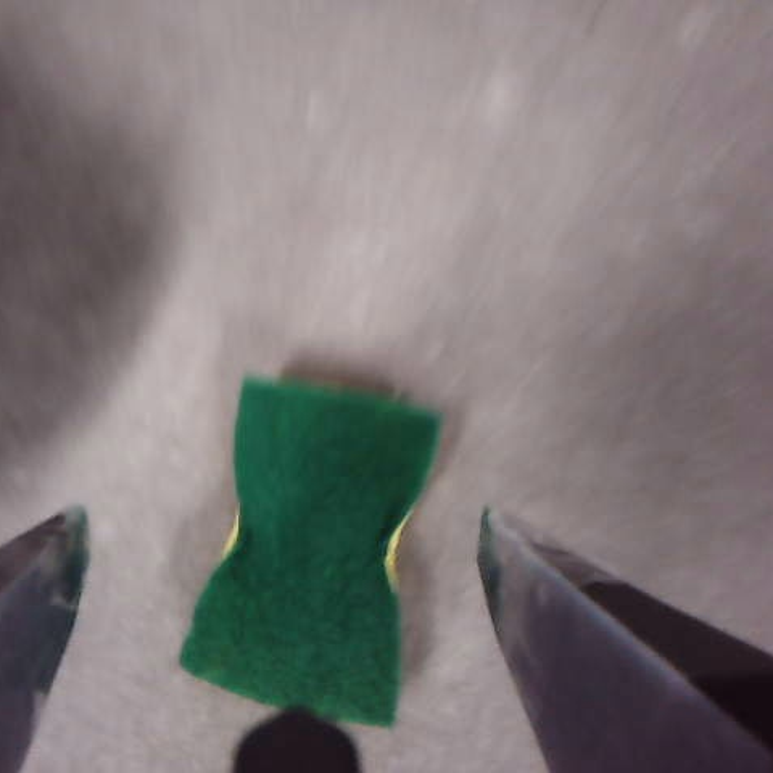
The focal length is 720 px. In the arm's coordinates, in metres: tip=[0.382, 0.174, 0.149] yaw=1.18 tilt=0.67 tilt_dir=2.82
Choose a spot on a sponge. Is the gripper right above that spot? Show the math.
Sponge: at (295, 615)
Where the gripper would land: (297, 558)
Offset right in the picture ≈ 0.000 m
Offset up in the picture ≈ -0.017 m
Picture right, in the arm's axes = (cos(yaw), sin(yaw)) = (cos(1.18), sin(1.18)) = (0.381, 0.925)
Picture up, in the arm's axes = (-sin(yaw), cos(yaw)) = (-0.925, 0.381)
Move = offset right · picture right + offset up · picture up = 0.000 · (0.381, 0.925) + (-0.017) · (-0.925, 0.381) = (0.016, -0.006) m
Goal = tip + move = (0.382, 0.174) + (0.016, -0.006) = (0.398, 0.168) m
Distance to move = √(0.016² + (-0.006)²) = 0.017 m
Lined up (within 0.02 m)? 0.017 < 0.02, so yes
